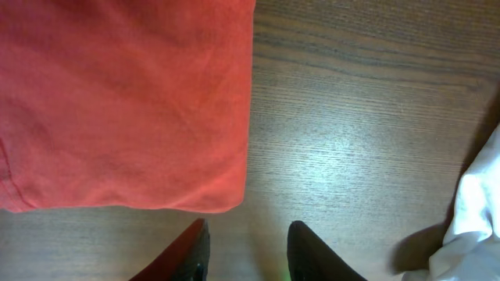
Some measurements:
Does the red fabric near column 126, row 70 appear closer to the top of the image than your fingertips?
yes
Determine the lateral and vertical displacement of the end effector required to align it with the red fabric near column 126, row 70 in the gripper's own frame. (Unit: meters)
left 0.087m / up 0.042m
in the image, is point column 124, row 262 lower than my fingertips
yes
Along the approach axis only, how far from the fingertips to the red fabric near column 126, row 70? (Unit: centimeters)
11.0cm
